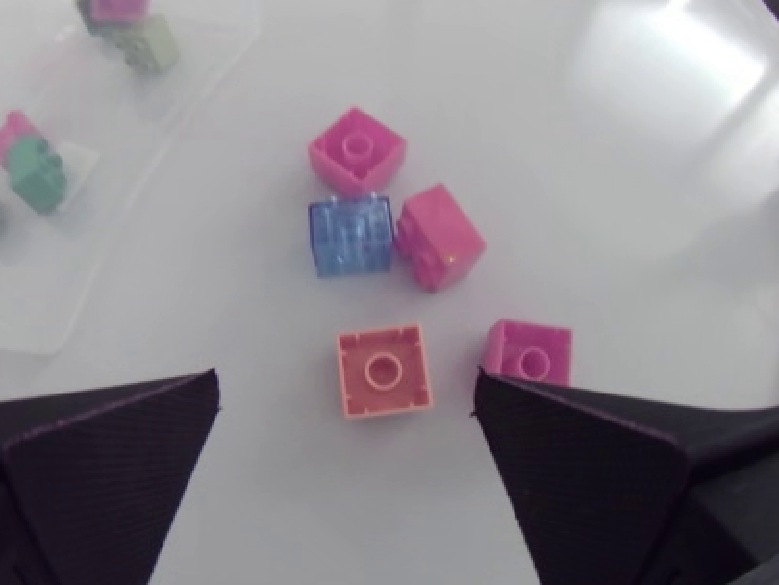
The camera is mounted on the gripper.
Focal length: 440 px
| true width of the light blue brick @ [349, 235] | 3.2 cm. |
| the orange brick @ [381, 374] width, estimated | 3.1 cm. |
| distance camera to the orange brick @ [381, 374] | 15.6 cm. |
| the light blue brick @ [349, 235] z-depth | 16.2 cm. |
